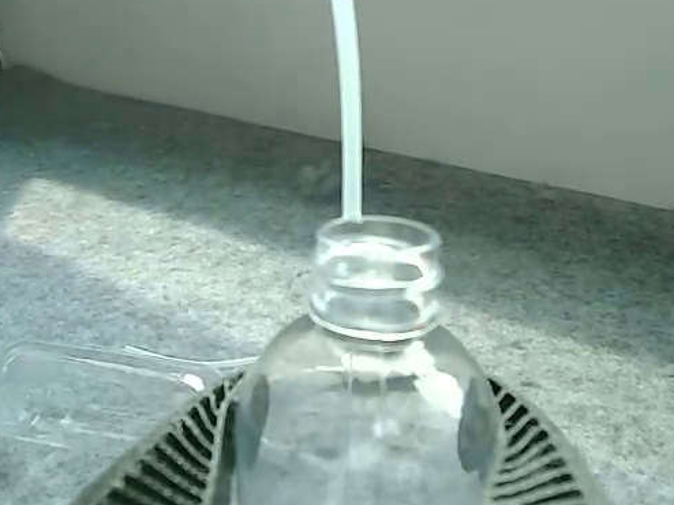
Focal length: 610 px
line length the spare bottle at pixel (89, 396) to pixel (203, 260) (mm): 119
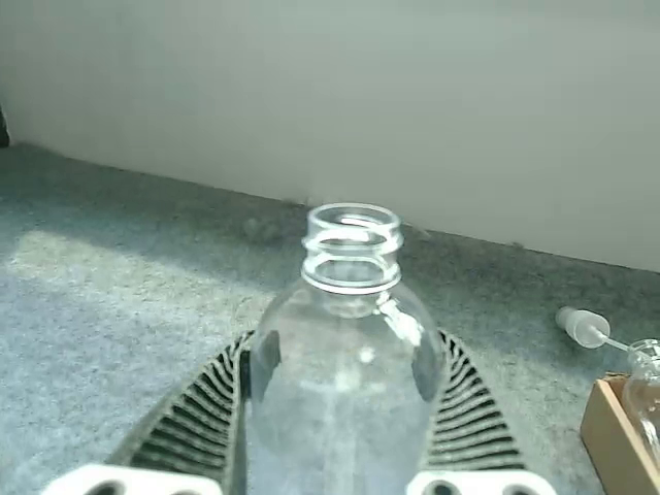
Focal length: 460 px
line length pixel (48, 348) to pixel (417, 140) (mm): 343
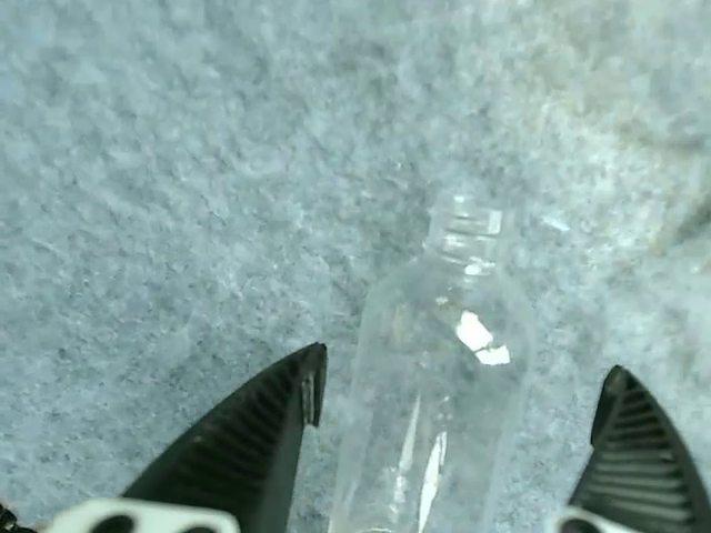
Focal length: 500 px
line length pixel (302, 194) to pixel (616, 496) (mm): 93
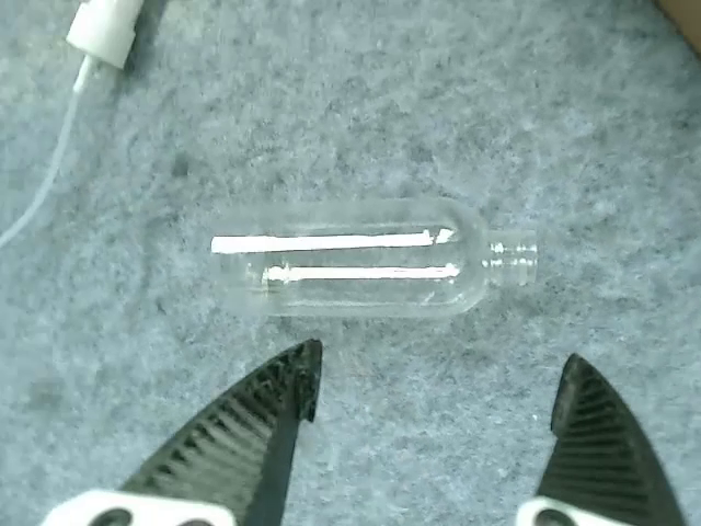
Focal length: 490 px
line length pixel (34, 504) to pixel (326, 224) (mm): 225
